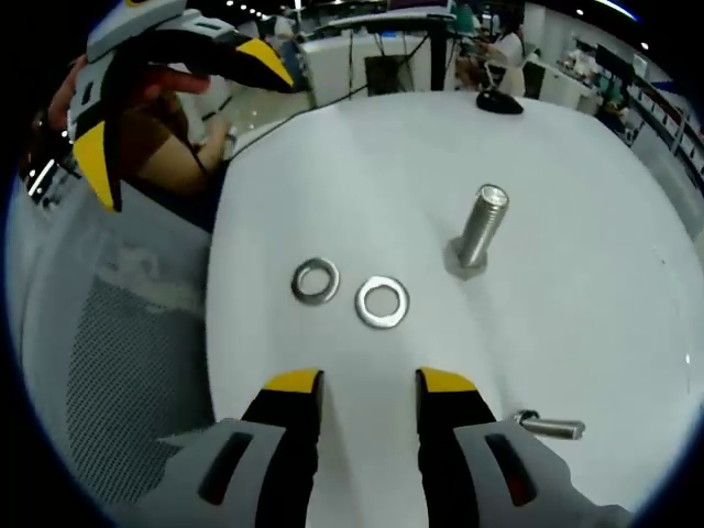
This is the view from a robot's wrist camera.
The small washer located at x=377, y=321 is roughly 3 centimetres across.
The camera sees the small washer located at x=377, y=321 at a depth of 15 centimetres.
